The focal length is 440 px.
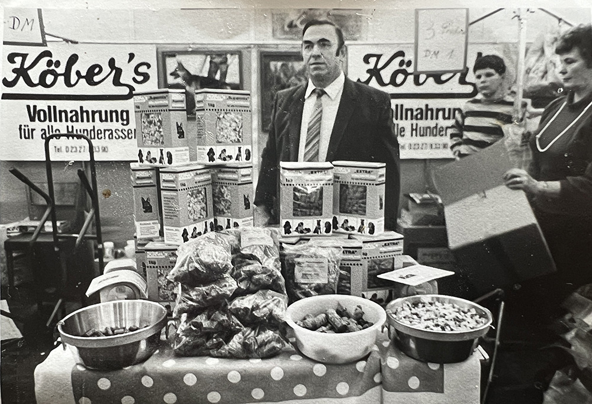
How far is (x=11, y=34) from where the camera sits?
1855mm

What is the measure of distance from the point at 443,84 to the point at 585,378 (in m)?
1.52

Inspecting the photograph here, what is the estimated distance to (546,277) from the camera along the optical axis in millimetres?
2072

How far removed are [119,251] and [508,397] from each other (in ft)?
6.28

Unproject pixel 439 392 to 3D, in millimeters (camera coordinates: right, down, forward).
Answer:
(557, 739, 1714)

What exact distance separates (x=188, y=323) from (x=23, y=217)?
3.06 ft

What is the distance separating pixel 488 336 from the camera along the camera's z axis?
2.08m

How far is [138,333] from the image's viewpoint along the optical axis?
1640 mm

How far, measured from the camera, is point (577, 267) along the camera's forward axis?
2.06 metres

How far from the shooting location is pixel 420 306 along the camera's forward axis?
1.87 m

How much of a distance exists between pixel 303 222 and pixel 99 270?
3.18 ft

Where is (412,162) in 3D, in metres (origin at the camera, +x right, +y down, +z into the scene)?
(0.53, -0.18, 2.03)

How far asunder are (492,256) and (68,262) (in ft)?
6.41

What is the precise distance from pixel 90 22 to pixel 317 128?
41.8 inches

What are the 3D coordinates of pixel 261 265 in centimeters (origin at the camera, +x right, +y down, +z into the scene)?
(-14, 26, 181)

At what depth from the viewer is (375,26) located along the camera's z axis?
190cm

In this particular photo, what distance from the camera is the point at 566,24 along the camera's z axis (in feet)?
6.37

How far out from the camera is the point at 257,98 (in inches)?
77.5
